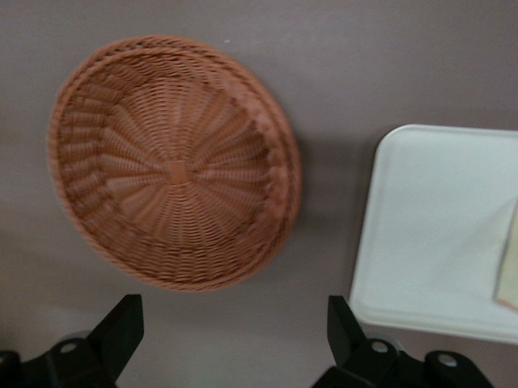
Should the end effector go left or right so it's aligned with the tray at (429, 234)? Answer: Right
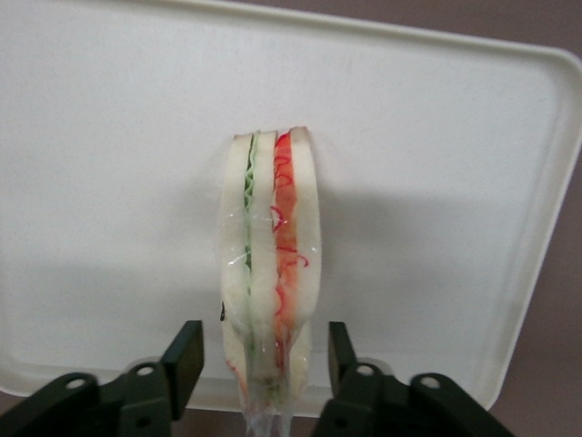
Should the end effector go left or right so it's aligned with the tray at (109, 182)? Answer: Left
